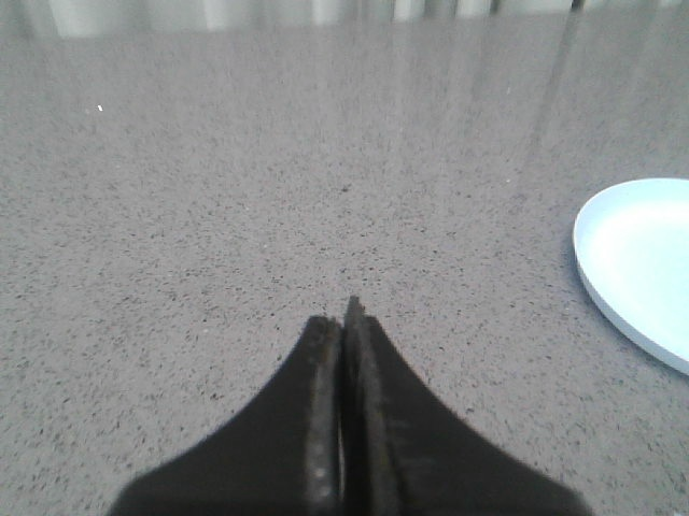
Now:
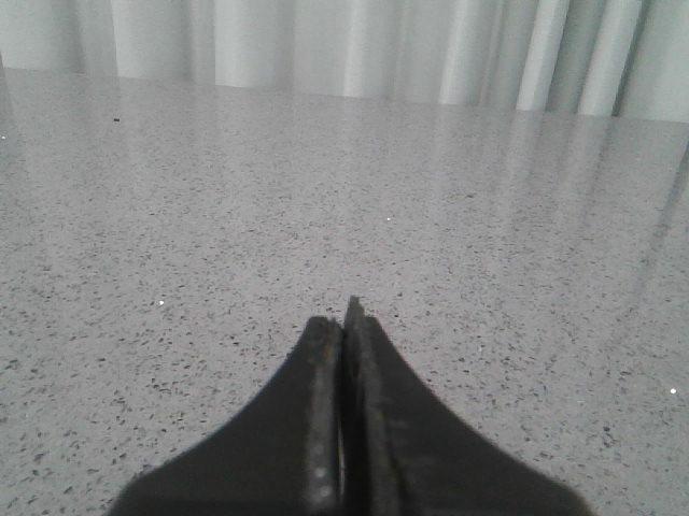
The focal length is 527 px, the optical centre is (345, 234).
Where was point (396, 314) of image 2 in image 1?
hidden
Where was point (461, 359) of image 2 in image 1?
hidden
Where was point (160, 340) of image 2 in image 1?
[56, 484]
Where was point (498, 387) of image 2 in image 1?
hidden
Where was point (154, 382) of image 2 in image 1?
out of view
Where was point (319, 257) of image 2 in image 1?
[198, 324]
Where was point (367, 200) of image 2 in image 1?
[243, 221]
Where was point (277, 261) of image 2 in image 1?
[157, 341]
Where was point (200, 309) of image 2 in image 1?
[88, 431]
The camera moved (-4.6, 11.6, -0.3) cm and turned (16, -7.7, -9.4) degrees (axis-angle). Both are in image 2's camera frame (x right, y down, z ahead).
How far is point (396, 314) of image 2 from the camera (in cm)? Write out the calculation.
Match in image 1: hidden, so can't triangulate
Depth by eye ≈ 26.1 cm
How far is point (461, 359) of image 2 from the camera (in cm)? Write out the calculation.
Match in image 1: hidden, so can't triangulate
Depth by eye ≈ 23.3 cm
